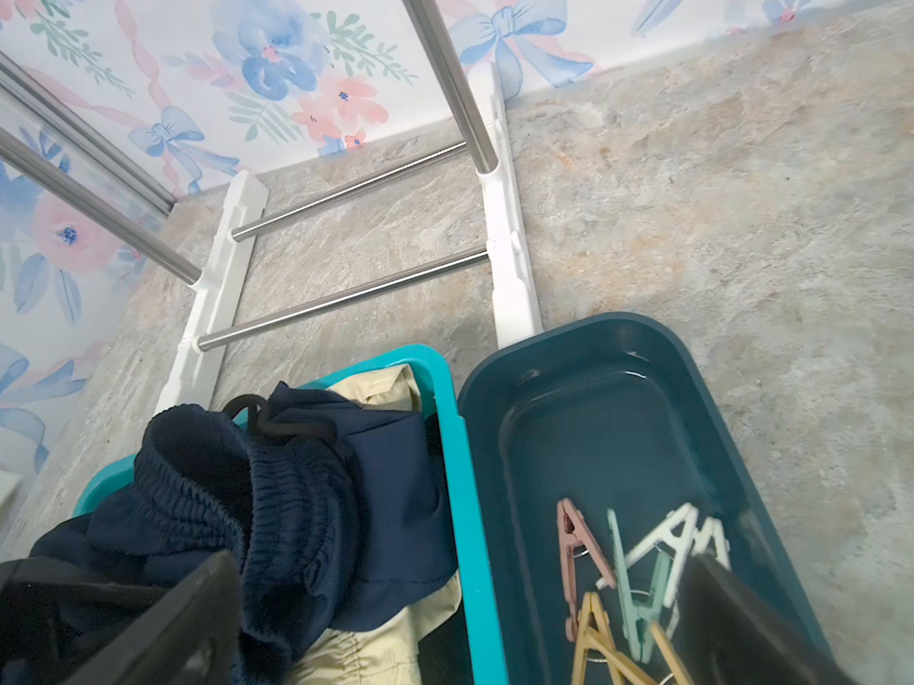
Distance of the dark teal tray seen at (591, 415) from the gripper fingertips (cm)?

about 28.4 cm

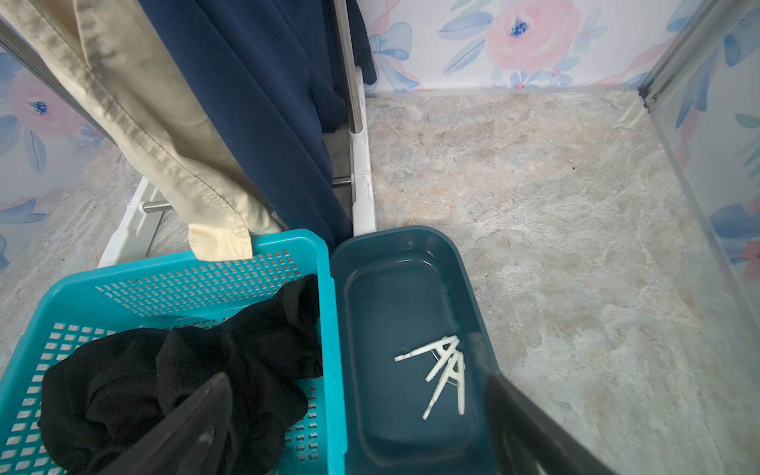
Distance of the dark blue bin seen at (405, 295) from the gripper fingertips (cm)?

about 27.3 cm

